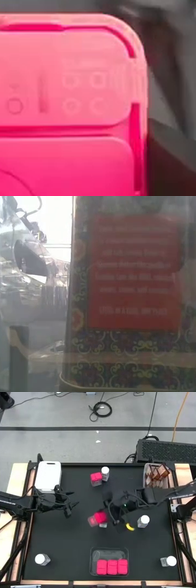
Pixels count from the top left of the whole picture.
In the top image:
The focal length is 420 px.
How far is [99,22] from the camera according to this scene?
0.094 metres

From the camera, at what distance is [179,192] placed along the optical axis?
8.7cm

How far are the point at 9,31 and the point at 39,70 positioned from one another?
0.035ft

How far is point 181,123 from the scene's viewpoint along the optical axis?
28.6 centimetres

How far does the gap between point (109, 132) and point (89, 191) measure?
0.013 meters

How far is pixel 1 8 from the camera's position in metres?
0.428

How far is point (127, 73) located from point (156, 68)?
0.657 ft

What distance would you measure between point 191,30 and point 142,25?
0.029 metres

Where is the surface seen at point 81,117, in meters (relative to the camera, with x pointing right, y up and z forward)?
(-0.004, -0.004, 0.090)

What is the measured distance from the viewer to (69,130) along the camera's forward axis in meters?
0.091

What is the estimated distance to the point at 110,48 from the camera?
94mm

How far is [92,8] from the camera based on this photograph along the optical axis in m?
0.488

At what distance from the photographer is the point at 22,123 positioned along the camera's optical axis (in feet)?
0.285

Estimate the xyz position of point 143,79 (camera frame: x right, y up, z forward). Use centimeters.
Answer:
(0.9, 0.4, 9.6)

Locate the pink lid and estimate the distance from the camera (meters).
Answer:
[40,157], 0.087 meters
